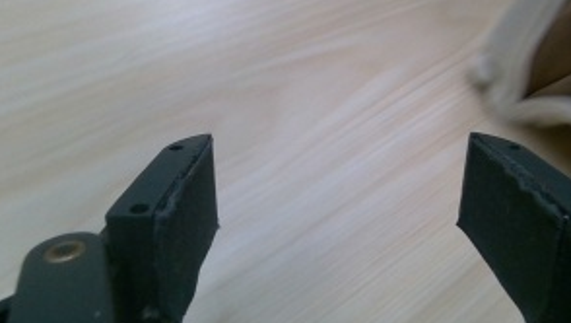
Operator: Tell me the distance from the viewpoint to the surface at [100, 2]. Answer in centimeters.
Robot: About 20.7 centimeters from the camera.
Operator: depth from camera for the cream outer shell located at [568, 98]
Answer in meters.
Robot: The depth is 0.164 meters.
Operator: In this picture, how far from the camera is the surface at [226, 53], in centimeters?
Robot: Maybe 20.2 centimeters.
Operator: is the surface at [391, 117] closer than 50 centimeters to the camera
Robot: yep
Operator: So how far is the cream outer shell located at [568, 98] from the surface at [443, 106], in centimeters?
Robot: approx 5.3 centimeters
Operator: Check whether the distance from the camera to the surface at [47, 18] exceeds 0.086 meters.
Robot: yep
